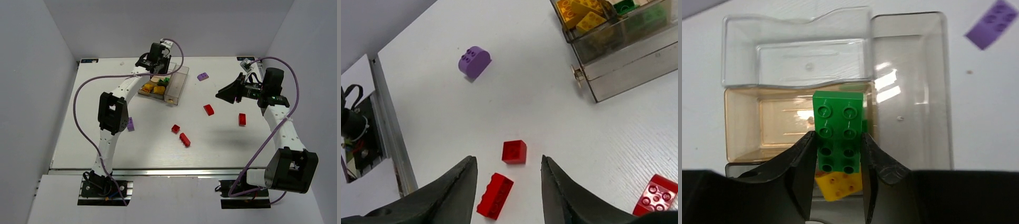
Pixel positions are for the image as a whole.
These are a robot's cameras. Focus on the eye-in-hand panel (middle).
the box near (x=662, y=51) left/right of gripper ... right
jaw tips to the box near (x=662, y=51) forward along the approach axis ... 27.8 centimeters
